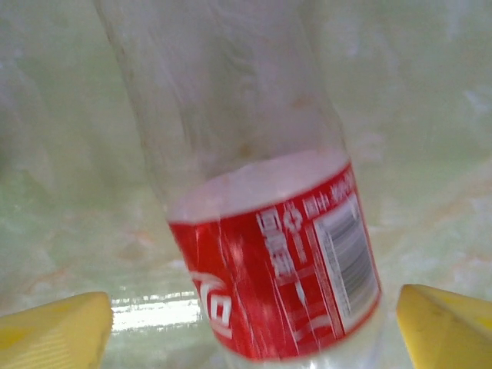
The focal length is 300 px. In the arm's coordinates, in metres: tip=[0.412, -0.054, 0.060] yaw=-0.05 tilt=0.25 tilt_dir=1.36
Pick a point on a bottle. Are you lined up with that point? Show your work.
Bottle: pixel (269, 264)
Going straight down, the gripper lands at: (253, 302)
Gap right in the picture: about 0.003 m
Gap up in the picture: about 0.020 m
Picture right, in the arm's axes = (cos(yaw), sin(yaw)) = (cos(-0.05), sin(-0.05)) = (0.999, -0.050)
Picture up, in the arm's axes = (-sin(yaw), cos(yaw)) = (0.050, 0.999)
Move = gap right * picture right + gap up * picture up = 0.003 * (0.999, -0.050) + 0.020 * (0.050, 0.999) = (0.004, 0.020) m
Goal = tip + move = (0.412, -0.054) + (0.004, 0.020) = (0.416, -0.034) m
Length of the move = sqrt(0.004^2 + 0.020^2) = 0.02040 m
Lined up (within 0.02 m)? 0.02040 >= 0.02, so no
